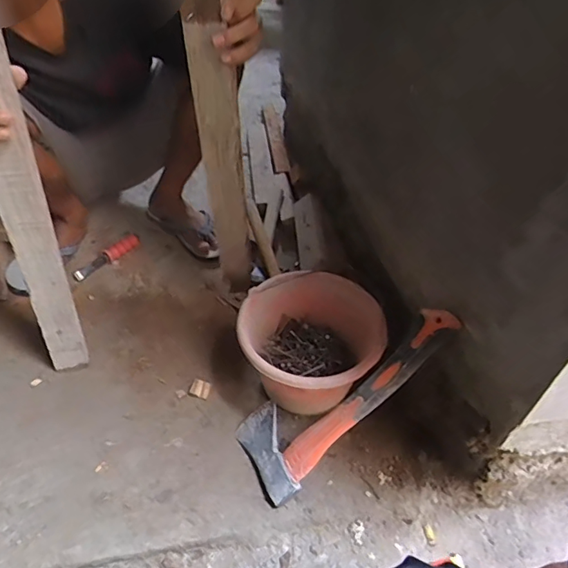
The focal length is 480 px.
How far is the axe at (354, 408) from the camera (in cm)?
68.2
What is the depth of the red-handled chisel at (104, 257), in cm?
107.8
